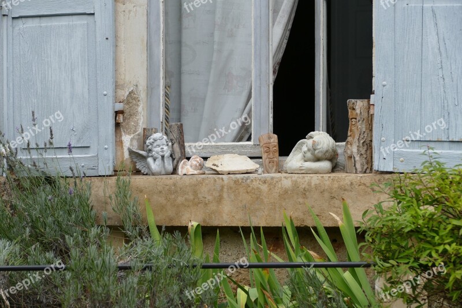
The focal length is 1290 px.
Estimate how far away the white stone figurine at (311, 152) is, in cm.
819.5
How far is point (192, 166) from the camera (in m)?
8.55
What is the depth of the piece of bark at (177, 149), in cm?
873.4
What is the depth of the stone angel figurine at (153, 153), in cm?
853.1
